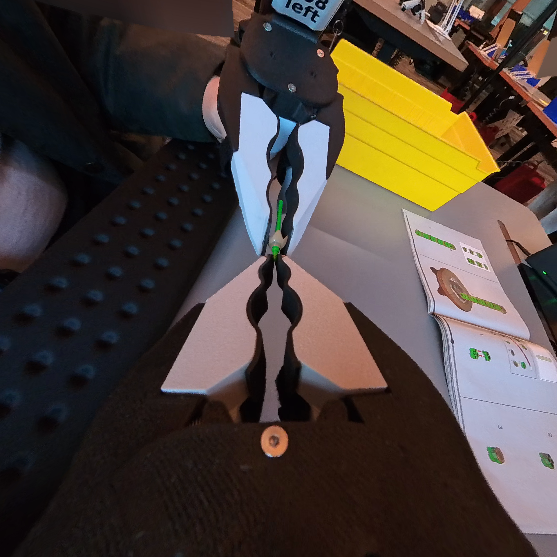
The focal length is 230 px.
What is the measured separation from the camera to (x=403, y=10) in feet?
4.22

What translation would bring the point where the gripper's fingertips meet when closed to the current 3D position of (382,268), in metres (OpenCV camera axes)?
(0.138, 0.000, 0.154)

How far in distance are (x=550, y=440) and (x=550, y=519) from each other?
0.08 m

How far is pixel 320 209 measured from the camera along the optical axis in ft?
1.06

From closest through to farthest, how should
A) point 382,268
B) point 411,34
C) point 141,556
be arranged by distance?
point 141,556 → point 382,268 → point 411,34

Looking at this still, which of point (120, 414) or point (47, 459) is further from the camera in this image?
point (47, 459)

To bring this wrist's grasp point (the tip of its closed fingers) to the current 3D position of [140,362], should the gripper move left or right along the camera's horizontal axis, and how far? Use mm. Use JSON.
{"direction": "left", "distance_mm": 41}

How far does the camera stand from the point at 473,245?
0.42 meters

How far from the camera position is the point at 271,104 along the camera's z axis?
0.539 ft

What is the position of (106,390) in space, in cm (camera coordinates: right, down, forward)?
(-10.1, 6.6, 13.7)

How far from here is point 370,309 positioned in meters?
0.27

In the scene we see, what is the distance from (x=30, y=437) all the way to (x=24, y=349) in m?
0.05

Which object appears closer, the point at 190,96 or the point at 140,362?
the point at 140,362

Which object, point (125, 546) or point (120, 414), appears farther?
point (120, 414)

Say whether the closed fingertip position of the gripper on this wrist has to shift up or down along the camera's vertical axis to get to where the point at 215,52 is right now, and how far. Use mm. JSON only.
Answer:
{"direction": "up", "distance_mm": 199}

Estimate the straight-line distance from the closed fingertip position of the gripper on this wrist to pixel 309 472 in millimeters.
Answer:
119

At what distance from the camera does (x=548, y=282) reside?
1.440ft

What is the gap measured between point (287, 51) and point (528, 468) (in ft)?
1.40

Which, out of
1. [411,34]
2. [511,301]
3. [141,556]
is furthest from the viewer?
[411,34]

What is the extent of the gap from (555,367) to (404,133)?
0.36 m

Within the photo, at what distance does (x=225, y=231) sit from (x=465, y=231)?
447mm

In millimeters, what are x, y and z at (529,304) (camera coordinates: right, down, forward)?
(416, 43, 387)

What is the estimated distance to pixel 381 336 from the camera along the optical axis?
0.263ft

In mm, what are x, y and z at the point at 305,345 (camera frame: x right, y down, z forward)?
(9, 22, 77)

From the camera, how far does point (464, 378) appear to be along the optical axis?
0.831 ft

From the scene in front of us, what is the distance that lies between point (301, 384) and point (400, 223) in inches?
14.80

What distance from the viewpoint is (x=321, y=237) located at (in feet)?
0.97
